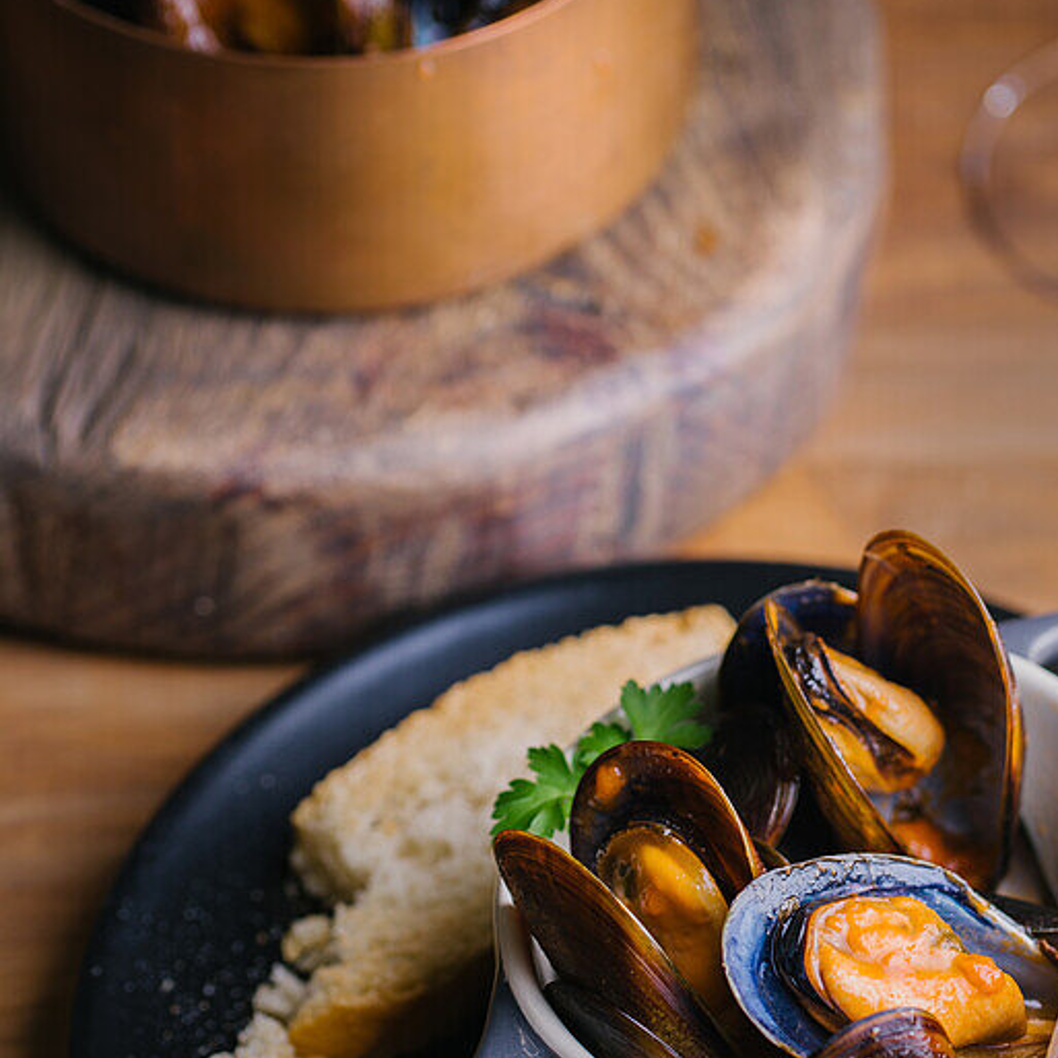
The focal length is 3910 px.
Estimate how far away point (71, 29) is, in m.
0.706
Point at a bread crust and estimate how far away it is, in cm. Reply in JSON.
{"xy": [397, 935], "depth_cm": 65.8}
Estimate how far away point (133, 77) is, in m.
0.706
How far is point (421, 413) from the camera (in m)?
0.739
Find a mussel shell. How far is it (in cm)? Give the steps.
Location: (955, 685)
Opposite edges: (898, 531), (993, 881)
Size in the image = sqrt((993 - 898)^2 + (881 - 531)^2) = 363 px
Real size ≈ 5.8 cm
Distance from the camera = focal length * real size / size in the image = 3910 * 5.8 / 363 = 62.5 cm
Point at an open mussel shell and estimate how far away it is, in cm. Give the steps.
Location: (935, 681)
Opposite edges: (867, 545), (976, 885)
Size in the image = sqrt((976 - 867)^2 + (885 - 545)^2) = 357 px
Real size ≈ 5.7 cm
Distance from the camera = focal length * real size / size in the image = 3910 * 5.7 / 357 = 62.4 cm
